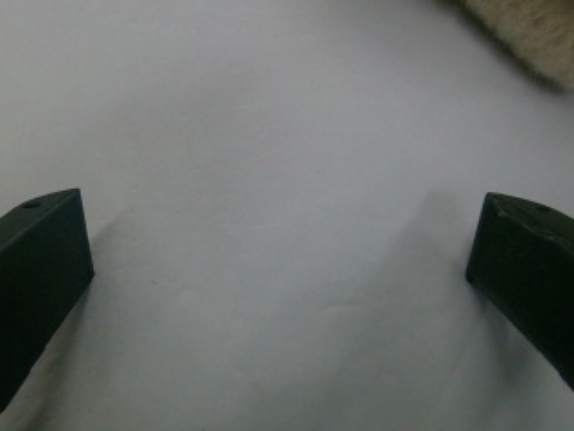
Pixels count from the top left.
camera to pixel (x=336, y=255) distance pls 4.0 in.
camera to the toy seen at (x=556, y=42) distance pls 4.9 in.
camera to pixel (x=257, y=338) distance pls 3.6 in.
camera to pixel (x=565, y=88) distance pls 5.3 in.
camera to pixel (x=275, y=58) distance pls 5.0 in.
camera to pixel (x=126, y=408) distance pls 3.3 in.
